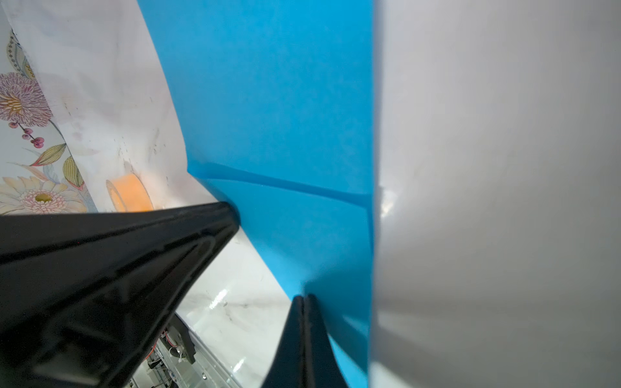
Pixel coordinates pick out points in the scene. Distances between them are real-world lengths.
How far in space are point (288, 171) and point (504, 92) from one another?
0.055 m

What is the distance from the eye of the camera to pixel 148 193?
0.627 ft

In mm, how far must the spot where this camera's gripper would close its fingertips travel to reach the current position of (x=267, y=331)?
58

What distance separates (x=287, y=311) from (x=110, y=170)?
27.6cm

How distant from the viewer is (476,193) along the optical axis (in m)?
0.045

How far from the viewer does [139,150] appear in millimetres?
168

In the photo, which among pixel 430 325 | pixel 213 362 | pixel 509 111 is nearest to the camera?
pixel 509 111

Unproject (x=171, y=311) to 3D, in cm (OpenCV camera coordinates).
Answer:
(-5.9, 5.4, 9.8)

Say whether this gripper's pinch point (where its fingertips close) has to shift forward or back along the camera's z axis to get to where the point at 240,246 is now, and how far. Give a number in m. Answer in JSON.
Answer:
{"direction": "forward", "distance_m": 0.025}

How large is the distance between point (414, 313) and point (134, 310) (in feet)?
0.375

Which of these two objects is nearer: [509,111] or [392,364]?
[509,111]

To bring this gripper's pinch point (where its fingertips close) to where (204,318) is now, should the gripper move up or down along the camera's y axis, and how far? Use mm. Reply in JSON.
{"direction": "down", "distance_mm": 77}

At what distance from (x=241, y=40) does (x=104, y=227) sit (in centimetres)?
7.8

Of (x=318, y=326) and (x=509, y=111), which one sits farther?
(x=318, y=326)

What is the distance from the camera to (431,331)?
6.4 cm

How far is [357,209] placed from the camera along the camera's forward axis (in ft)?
0.207

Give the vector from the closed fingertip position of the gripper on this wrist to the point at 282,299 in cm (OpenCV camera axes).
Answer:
(-0.9, 0.5, 1.7)

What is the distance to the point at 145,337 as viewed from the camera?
9.1 cm

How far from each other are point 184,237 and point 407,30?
96mm

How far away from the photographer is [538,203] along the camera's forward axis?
40 millimetres

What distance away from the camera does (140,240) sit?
79 mm

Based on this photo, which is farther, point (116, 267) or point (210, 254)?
point (210, 254)

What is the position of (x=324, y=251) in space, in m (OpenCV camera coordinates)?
(0.008, 0.023, 0.079)

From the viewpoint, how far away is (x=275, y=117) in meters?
0.067

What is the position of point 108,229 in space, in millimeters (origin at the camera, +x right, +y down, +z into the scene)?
(-71, 16, 78)

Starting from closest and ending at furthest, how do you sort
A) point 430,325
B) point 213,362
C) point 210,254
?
point 430,325, point 210,254, point 213,362

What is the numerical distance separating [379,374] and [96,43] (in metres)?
0.246
